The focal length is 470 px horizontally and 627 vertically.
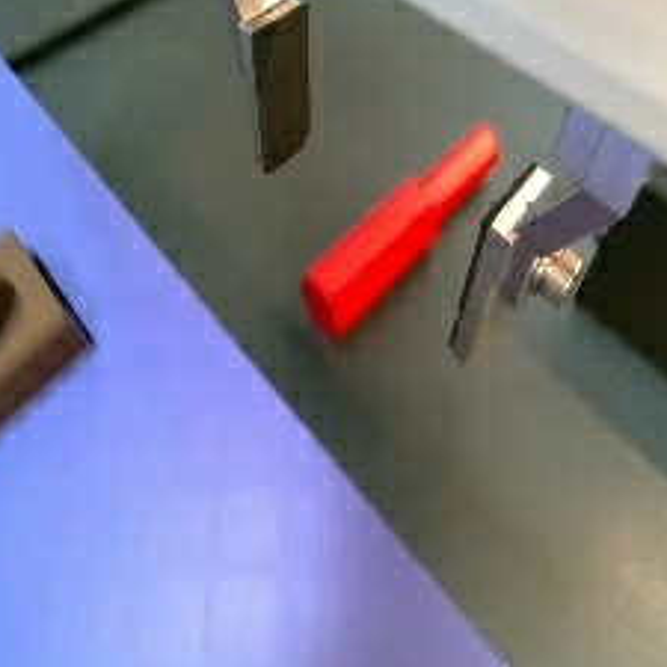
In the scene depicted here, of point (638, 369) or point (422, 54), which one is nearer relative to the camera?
point (638, 369)

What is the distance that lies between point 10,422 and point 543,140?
0.228 m

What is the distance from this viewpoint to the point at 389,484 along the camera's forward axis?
150mm

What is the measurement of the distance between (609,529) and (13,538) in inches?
6.21

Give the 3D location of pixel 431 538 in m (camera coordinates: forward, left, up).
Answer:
(0.142, -0.030, -0.047)

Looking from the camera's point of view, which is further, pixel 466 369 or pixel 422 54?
pixel 422 54

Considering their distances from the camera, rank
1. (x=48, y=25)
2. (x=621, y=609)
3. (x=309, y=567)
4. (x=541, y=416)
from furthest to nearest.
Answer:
1. (x=48, y=25)
2. (x=541, y=416)
3. (x=621, y=609)
4. (x=309, y=567)

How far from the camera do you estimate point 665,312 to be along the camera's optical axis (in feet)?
0.508

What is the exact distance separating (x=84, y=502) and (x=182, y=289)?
43 mm

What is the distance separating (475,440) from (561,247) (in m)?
0.069

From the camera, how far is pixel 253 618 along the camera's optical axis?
0.084 meters

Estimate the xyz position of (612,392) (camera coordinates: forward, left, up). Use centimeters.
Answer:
(16.3, -9.9, -1.6)

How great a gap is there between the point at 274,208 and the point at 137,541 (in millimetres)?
135

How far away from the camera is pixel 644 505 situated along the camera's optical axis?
0.479ft

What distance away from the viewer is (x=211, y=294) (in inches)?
7.23

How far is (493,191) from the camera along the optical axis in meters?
0.207

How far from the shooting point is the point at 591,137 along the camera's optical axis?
0.288 ft

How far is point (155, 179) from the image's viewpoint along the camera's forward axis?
0.697ft

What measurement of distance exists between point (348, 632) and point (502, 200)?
78mm

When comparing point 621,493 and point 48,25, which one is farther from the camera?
point 48,25

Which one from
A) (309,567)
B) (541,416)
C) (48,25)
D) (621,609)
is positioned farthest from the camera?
(48,25)

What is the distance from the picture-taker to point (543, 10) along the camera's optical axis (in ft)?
0.203

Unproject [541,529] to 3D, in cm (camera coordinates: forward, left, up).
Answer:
(14.3, -6.4, -4.6)
